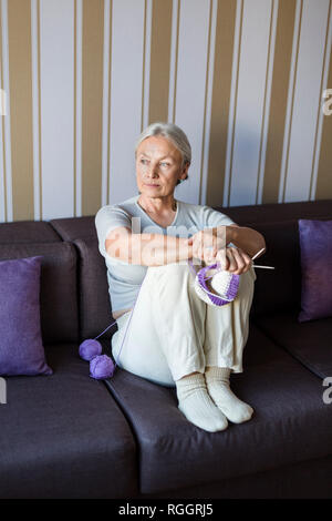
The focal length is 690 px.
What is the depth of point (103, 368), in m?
2.21
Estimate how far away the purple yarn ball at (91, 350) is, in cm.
232.2
